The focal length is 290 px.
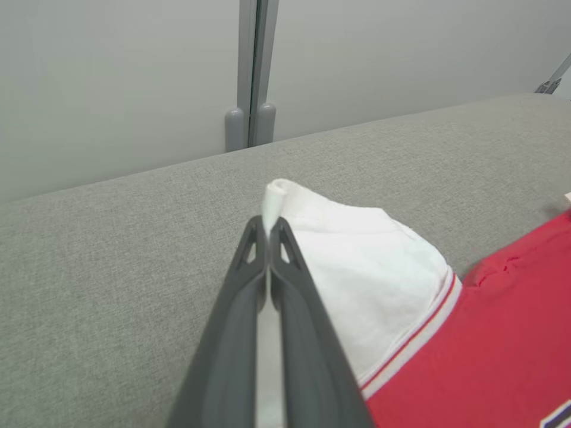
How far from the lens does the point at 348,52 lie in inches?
22.62

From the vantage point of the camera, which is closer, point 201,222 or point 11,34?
point 201,222

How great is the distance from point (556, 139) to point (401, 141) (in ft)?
0.771

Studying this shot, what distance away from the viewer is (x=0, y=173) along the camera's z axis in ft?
1.487

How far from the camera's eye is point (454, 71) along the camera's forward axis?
0.736 meters

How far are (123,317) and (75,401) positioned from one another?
50 millimetres

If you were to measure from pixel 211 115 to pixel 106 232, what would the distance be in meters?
0.380

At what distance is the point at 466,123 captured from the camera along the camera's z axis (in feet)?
1.326

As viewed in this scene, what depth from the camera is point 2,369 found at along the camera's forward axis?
0.161 metres

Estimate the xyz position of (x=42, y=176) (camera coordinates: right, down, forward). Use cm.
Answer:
(-42.9, -6.6, 48.8)

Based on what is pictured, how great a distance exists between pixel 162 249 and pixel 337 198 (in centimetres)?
15.6

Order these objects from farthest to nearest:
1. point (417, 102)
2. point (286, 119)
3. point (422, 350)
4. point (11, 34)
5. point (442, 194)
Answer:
1. point (417, 102)
2. point (286, 119)
3. point (11, 34)
4. point (442, 194)
5. point (422, 350)

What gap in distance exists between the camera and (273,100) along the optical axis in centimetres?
59.3

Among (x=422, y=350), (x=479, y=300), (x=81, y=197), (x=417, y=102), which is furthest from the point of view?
(x=417, y=102)

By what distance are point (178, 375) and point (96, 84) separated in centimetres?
44.8

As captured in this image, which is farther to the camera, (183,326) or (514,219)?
(514,219)

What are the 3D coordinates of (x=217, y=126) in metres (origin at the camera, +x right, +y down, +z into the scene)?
(-0.135, -0.174, 0.574)

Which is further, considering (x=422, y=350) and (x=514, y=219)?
(x=514, y=219)

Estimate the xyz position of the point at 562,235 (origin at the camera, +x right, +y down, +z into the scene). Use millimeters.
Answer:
(248, 20, 261)

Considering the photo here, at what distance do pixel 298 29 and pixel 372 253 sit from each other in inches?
19.47

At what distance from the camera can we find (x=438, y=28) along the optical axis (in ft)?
2.019

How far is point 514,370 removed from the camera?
0.607ft

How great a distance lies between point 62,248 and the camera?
0.216 meters
